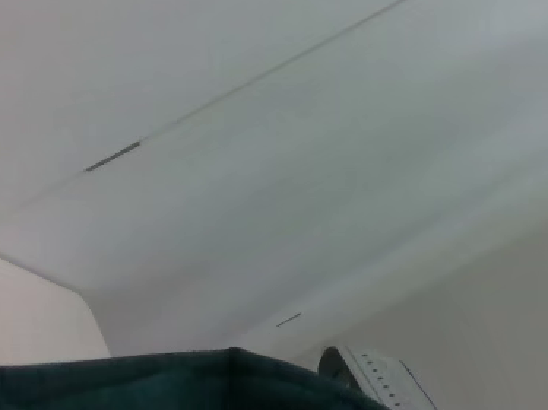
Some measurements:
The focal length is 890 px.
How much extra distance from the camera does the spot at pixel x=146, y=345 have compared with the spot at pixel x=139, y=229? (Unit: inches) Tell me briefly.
Looks like 12.0 in.
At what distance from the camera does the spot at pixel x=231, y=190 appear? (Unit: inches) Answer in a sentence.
That's 30.4 in.
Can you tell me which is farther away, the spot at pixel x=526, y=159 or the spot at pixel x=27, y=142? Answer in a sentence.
The spot at pixel x=526, y=159 is farther.
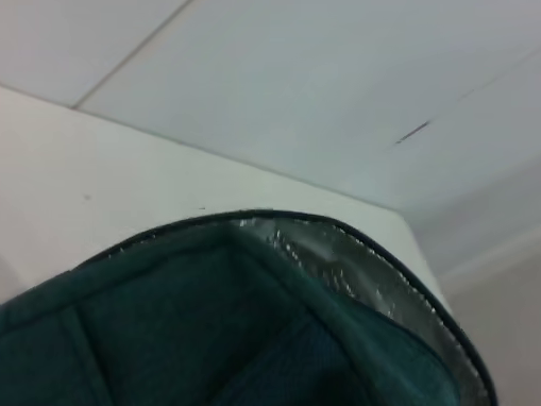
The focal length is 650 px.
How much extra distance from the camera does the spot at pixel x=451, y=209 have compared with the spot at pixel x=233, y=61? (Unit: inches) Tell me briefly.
Looks like 20.2 in.
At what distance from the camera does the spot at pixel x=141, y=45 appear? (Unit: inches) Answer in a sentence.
That's 17.5 in.
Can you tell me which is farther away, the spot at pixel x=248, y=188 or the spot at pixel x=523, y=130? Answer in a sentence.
The spot at pixel x=523, y=130 is farther.
